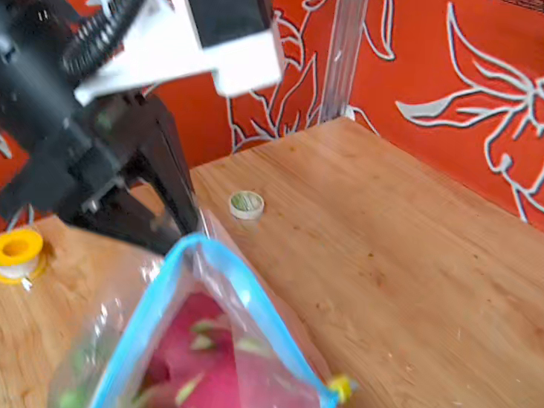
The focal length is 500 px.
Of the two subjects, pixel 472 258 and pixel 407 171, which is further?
pixel 407 171

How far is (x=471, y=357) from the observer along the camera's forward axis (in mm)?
528

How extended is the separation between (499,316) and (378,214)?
0.181 meters

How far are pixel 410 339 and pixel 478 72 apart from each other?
0.390 m

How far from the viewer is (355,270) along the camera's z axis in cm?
60.3

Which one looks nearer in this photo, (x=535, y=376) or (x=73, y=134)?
(x=73, y=134)

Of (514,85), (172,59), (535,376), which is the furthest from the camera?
(514,85)

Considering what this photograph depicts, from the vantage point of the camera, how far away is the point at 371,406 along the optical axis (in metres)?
0.469

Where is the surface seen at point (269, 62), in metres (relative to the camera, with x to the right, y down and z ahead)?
(-0.002, -0.059, 0.218)

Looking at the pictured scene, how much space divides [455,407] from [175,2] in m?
0.420

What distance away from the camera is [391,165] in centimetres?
79.5

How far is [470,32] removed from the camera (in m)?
0.725

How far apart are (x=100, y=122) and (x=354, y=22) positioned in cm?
71.0

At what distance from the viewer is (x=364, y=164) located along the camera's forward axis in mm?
787

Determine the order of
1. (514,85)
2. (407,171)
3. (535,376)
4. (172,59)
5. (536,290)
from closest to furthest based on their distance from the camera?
(172,59) → (535,376) → (536,290) → (514,85) → (407,171)

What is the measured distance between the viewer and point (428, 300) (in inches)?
22.76

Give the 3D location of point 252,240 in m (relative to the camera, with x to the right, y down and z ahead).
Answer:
(-0.028, 0.040, 0.621)

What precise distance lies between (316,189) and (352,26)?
0.303 m

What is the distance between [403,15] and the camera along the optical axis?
792 millimetres

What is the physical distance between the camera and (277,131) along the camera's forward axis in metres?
0.896

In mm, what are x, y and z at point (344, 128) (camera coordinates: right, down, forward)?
(118, -124, 872)

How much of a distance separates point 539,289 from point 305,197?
0.286 meters

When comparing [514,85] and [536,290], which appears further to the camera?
[514,85]
